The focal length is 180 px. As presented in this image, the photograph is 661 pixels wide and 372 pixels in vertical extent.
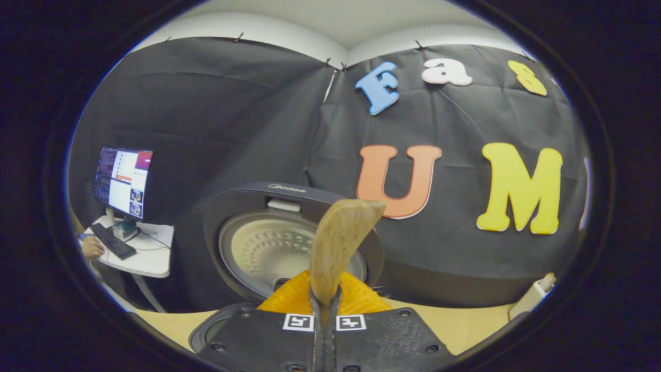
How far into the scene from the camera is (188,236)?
774mm

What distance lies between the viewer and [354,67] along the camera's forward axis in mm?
939

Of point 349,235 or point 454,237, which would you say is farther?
point 454,237

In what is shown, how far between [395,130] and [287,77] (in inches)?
25.47

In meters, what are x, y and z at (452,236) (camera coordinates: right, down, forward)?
(0.390, 0.168, 0.454)

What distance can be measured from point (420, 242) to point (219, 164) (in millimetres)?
959

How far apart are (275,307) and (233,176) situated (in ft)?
2.746

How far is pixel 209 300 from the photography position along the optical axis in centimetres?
74.6

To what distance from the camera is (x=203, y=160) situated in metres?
0.774

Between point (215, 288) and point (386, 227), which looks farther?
point (215, 288)

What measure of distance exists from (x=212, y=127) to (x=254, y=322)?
1023mm

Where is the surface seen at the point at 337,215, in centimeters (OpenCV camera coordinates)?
(0.3, 1.6, 8.5)

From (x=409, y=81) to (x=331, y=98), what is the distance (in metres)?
0.453

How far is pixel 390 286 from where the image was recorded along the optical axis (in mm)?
553

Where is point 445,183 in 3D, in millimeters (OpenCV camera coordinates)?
(383, -20, 515)

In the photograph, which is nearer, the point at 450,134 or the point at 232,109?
the point at 450,134

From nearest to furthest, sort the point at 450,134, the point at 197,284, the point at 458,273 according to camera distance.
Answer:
the point at 458,273 < the point at 450,134 < the point at 197,284

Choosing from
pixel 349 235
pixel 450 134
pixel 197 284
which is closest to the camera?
pixel 349 235

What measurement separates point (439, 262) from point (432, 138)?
0.493 metres

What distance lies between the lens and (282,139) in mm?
825

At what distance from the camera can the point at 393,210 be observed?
620 millimetres

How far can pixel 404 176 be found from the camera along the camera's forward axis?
2.043 feet

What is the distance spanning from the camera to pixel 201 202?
77.9 centimetres
